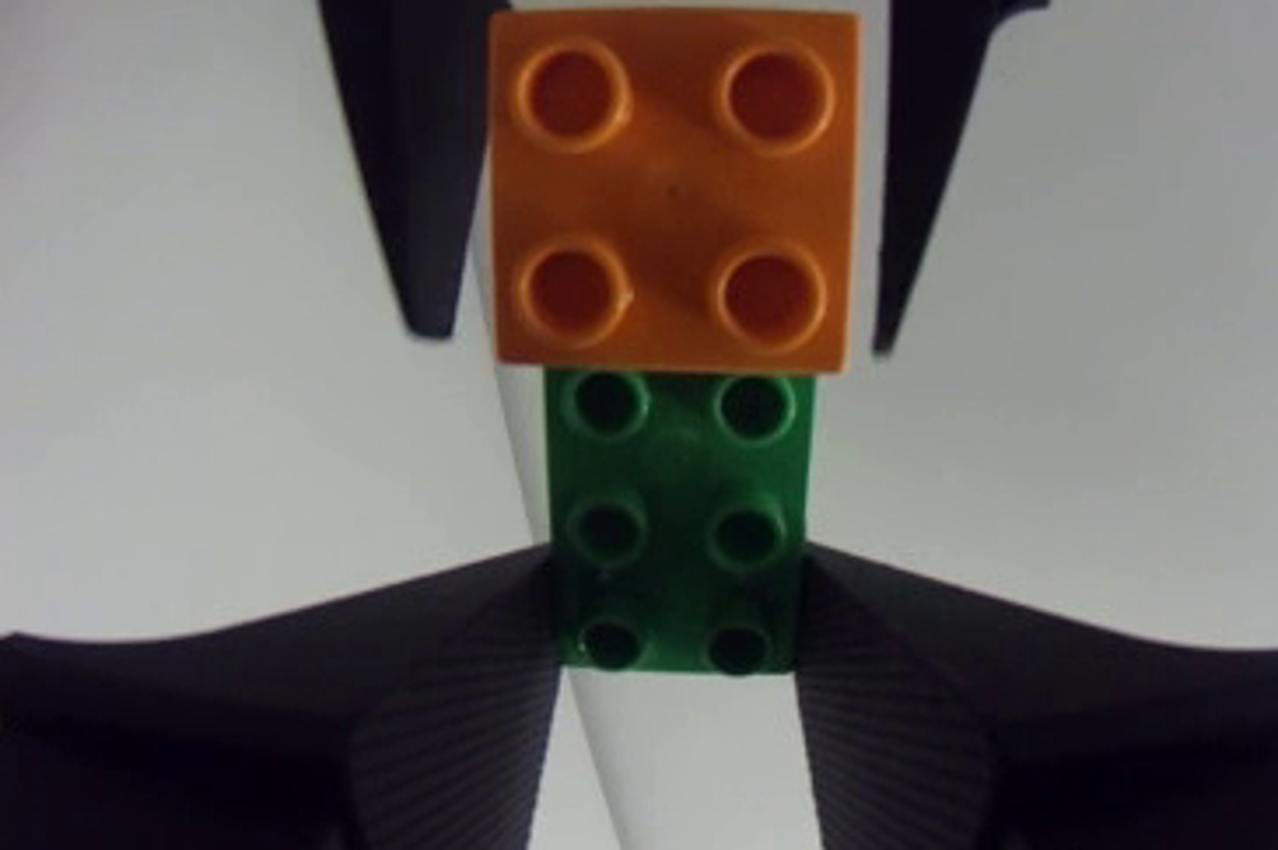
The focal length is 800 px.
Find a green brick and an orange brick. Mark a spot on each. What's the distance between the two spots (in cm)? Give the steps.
Green brick: pixel (674, 445), depth ~ 9.4 cm
Orange brick: pixel (674, 113), depth ~ 7.7 cm
Gap in the image plane ~ 3.5 cm
Depth gap = 9.4 - 7.7 = 1.7 cm
Distance = sqrt(gap in the image plane**2 + depth gap**2) = sqrt(3.5**2 + 1.7**2) = 3.9 cm
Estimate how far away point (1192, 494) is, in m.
0.57
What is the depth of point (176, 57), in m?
0.29
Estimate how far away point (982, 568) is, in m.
0.59
